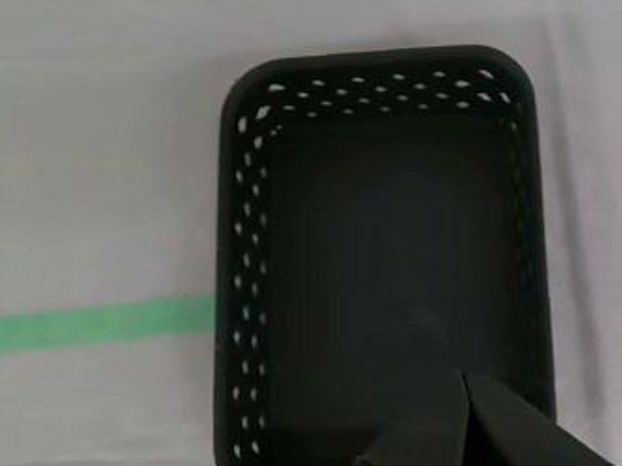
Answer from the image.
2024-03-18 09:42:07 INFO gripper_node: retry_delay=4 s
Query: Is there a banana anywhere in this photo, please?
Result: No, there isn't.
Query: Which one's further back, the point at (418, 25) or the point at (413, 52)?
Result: point at (418, 25)
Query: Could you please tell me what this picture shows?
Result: It shows a dark, empty-looking rectangular basket with perforated sides on a pale cloth, with a strip of green running up to its left side and part of a black gripper at the lower right.
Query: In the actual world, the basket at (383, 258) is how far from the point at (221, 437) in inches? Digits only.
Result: 4.6
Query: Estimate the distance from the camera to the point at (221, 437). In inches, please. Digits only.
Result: 11.3
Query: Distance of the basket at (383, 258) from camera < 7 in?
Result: No.
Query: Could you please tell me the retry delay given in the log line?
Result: 4 s
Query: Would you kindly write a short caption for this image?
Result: A dark perforated basket seen from above on a pale cloth.
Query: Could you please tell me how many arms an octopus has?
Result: An octopus has eight arms.
